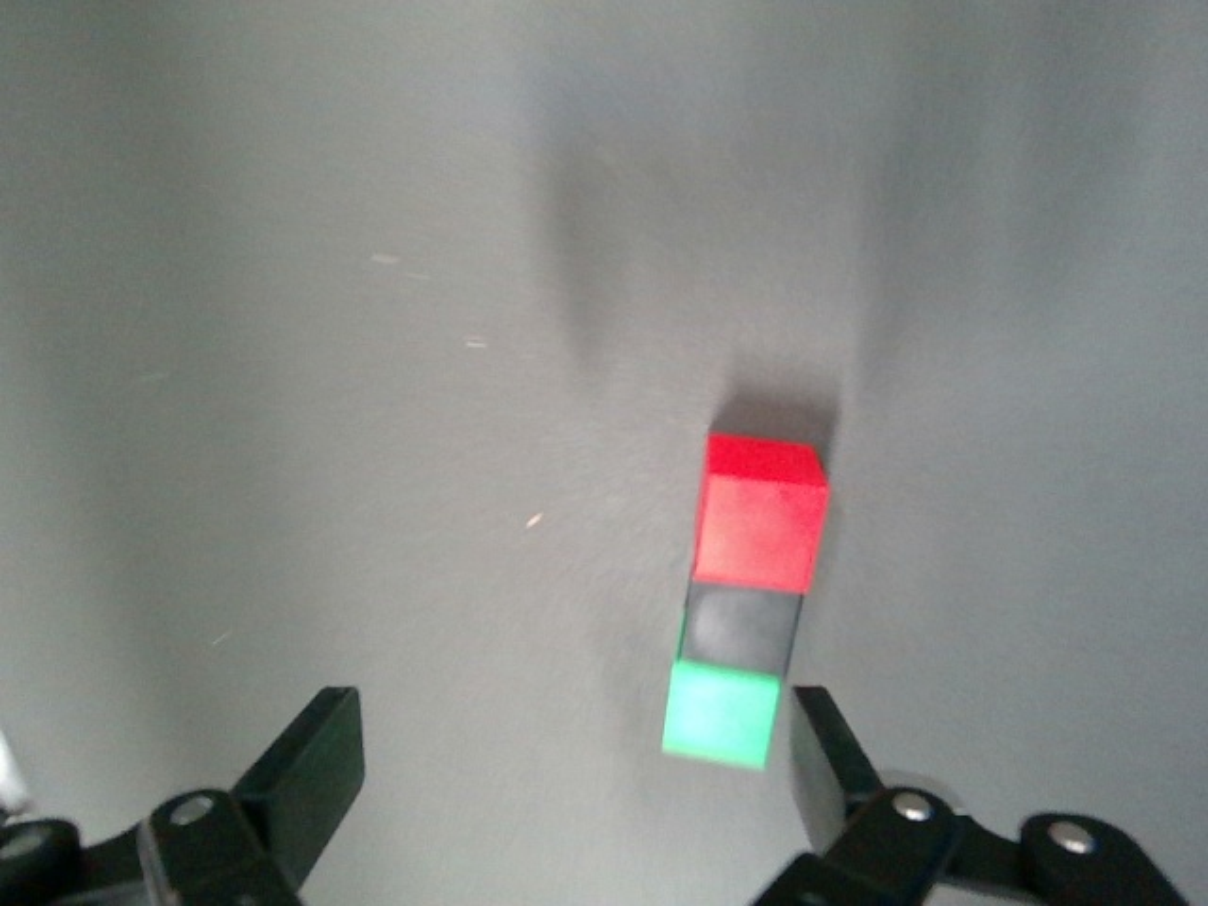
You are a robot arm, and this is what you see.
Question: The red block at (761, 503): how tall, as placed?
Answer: 1.2 inches.

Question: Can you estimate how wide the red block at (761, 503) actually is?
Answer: 1.4 inches.

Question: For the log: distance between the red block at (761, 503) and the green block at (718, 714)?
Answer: 3.2 inches.

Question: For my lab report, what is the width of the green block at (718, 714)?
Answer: 1.4 inches.

